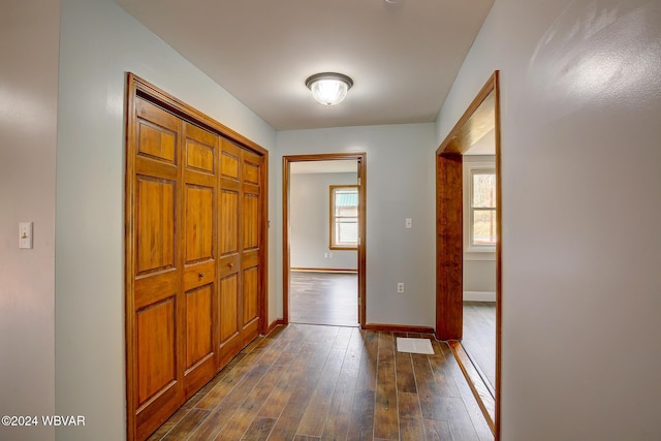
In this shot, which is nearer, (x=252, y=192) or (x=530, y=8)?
(x=530, y=8)

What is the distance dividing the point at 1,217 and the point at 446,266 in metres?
3.32

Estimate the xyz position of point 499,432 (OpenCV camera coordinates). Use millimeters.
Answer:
(847, 1062, 1595)

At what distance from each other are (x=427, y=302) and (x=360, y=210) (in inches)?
50.8

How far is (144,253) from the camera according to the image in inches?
73.1

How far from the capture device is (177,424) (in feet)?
6.44

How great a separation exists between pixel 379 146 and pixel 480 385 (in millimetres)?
2568

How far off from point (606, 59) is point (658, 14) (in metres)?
0.15

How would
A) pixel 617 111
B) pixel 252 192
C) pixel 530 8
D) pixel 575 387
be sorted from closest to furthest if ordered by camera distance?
pixel 617 111 < pixel 575 387 < pixel 530 8 < pixel 252 192

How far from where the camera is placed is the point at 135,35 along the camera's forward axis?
1754 mm

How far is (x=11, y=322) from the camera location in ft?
4.53

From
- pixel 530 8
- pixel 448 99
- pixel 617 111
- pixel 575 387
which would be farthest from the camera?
pixel 448 99

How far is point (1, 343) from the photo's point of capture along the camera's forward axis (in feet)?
4.58

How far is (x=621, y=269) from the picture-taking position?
78 centimetres

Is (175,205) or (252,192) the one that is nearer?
(175,205)

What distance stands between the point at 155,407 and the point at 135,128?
5.41ft

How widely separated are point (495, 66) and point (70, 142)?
2042mm

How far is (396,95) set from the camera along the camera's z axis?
286 centimetres

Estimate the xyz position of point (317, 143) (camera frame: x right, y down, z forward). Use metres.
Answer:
(-0.16, -0.94, 3.86)

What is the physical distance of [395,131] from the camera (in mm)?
3701

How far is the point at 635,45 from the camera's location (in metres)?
0.74

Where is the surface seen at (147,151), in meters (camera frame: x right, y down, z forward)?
(-1.08, -0.41, 1.87)
